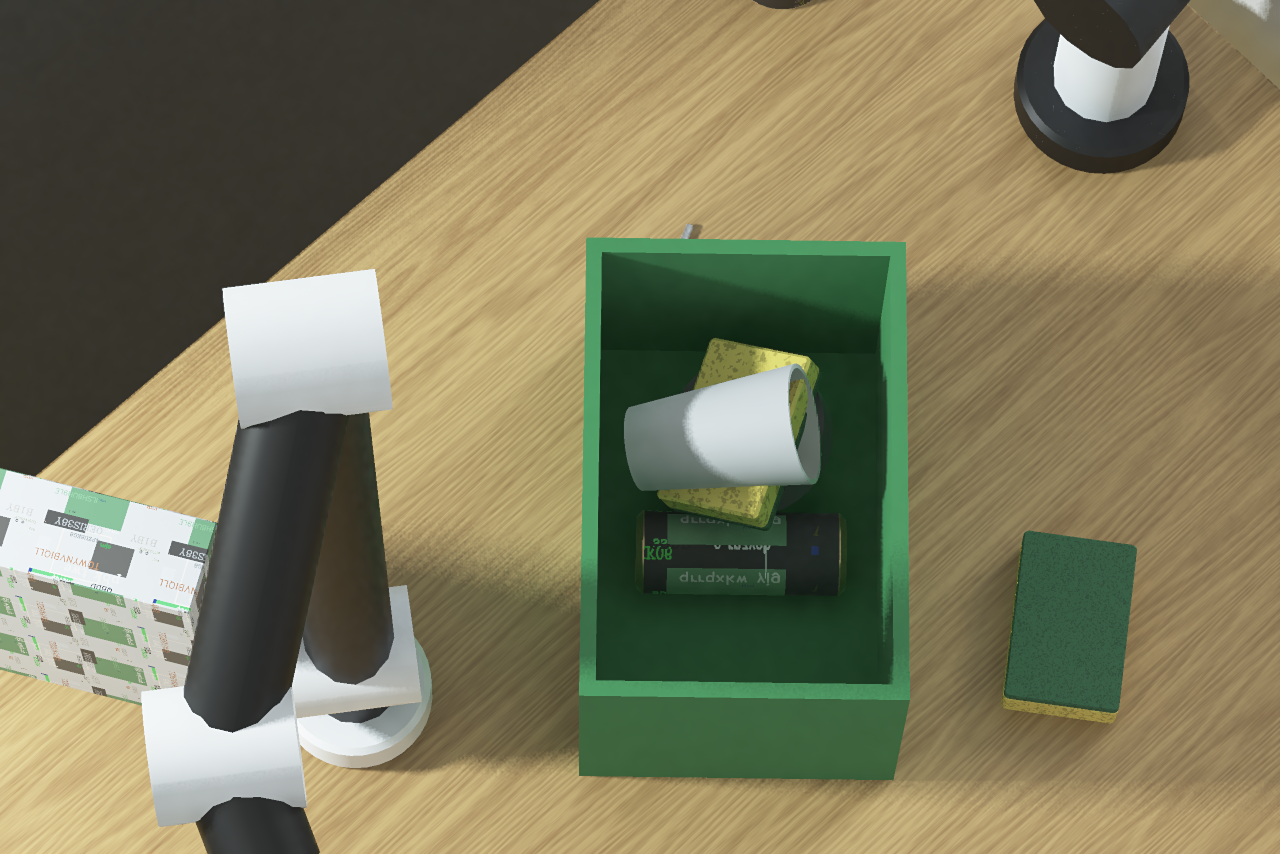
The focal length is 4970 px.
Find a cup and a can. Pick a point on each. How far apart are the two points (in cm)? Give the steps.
Cup: pixel (724, 436), depth ≈ 308.8 cm
Can: pixel (741, 555), depth ≈ 315.7 cm
Offset in the image plane ≈ 7.7 cm
Depth offset = 315.7 − 308.8 = 6.9 cm
Total distance = √(offset in the image plane² + depth offset²) = √(7.7² + 6.9²) = 10.3 cm
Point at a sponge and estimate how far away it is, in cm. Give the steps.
Position in the image: (1069, 627)
Edges: (1058, 715), (1080, 538)
Apparent span = √((1080 − 1058)² + (715 − 538)²) = 178 px
True span ≈ 11.7 cm
Depth = focal length × true span / apparent span = 4970 × 11.7 / 178 = 326.7 cm
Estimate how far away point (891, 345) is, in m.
3.08
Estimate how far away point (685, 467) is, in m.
3.10
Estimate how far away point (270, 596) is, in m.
2.60
